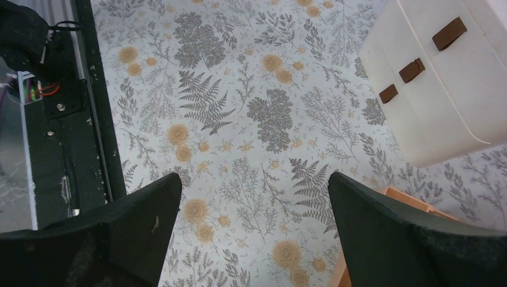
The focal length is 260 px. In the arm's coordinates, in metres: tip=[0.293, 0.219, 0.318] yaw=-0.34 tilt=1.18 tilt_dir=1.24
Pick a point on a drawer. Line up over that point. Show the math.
Drawer: at (469, 67)
Spot straight below the gripper: (259, 212)
Offset right in the picture ≈ 0.250 m
Offset up in the picture ≈ 0.153 m
Picture right, in the arm's axes = (cos(yaw), sin(yaw)) = (cos(-0.34), sin(-0.34)) = (0.943, -0.333)
Picture up, in the arm's axes = (-sin(yaw), cos(yaw)) = (0.333, 0.943)
Move = offset right * picture right + offset up * picture up = 0.250 * (0.943, -0.333) + 0.153 * (0.333, 0.943) = (0.287, 0.061) m
Target = tip + move = (0.293, 0.219) + (0.287, 0.061) = (0.580, 0.280) m
Length of the move = sqrt(0.287^2 + 0.061^2) = 0.293 m
Lined up before the move (within 0.02 m)? 0.293 >= 0.02, so no
